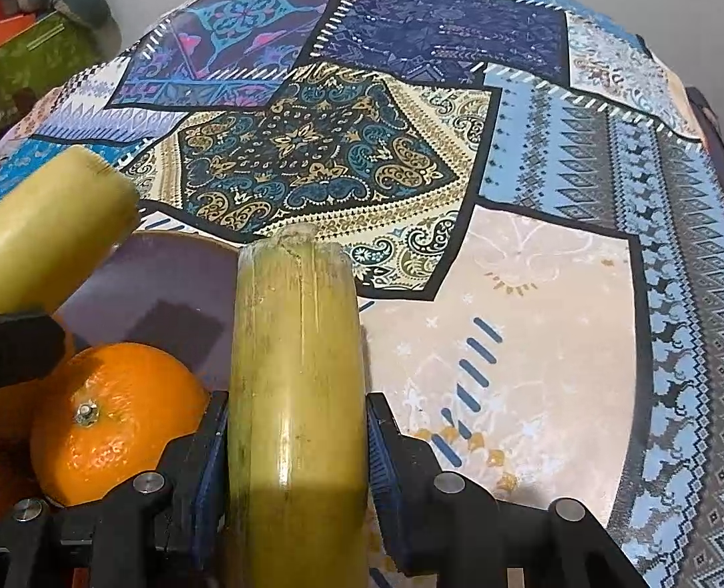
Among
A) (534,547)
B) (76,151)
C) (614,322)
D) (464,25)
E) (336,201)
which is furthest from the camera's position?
(464,25)

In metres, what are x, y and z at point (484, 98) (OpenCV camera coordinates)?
(0.090, -0.135, 0.258)

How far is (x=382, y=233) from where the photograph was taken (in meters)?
0.211

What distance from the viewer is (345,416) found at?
97 millimetres

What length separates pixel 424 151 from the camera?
0.243 metres

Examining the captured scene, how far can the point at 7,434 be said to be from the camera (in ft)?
0.311

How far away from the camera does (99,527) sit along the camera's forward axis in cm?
5.4

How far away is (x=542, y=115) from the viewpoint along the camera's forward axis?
9.74 inches

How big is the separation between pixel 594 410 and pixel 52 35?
167.4 centimetres

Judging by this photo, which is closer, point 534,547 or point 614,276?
point 534,547

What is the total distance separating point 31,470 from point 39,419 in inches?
1.05

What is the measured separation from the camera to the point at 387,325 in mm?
172

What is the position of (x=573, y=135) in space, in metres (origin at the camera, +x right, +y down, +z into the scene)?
(0.146, -0.105, 0.237)

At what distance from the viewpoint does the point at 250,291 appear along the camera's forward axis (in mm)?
111

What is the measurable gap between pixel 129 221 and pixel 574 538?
0.444ft

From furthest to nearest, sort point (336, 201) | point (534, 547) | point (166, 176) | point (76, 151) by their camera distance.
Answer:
1. point (166, 176)
2. point (336, 201)
3. point (76, 151)
4. point (534, 547)

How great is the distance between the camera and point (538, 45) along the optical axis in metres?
0.285

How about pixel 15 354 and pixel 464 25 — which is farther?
pixel 464 25

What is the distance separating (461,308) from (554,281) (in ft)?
0.156

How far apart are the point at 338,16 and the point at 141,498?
1.263 feet

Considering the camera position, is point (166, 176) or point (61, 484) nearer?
point (61, 484)

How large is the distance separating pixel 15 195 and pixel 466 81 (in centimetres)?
28.6

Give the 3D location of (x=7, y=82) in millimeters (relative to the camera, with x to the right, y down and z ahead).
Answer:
(-1089, -710, 820)
